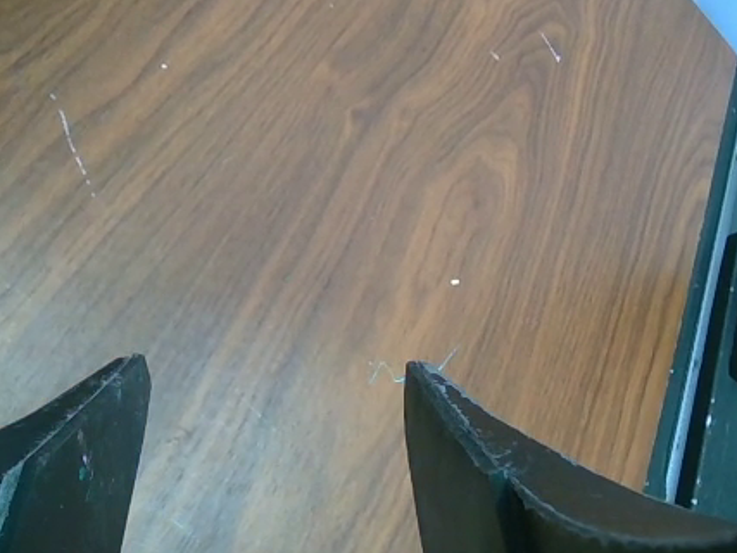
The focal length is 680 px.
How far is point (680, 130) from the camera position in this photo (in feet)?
1.772

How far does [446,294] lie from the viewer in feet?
1.129

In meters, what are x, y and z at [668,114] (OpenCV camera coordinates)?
(0.232, -0.125, 0.537)

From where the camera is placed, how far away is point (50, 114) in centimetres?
25.1

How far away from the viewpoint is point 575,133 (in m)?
0.454

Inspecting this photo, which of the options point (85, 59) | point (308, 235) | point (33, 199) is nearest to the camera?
point (33, 199)

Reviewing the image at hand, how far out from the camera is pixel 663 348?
17.27 inches

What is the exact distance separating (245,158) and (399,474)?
155 mm

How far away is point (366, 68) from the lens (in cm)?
35.9

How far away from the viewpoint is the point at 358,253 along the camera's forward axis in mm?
319

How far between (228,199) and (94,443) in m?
0.191

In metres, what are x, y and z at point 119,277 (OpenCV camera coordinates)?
(-0.095, 0.000, 0.249)

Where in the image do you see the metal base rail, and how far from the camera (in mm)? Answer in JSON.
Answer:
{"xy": [734, 209], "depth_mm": 556}

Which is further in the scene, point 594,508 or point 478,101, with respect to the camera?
point 478,101

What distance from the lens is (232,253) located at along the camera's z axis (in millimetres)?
280

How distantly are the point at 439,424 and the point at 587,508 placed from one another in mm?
40

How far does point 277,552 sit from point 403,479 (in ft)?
0.221

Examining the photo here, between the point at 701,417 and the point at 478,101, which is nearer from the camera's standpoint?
the point at 478,101
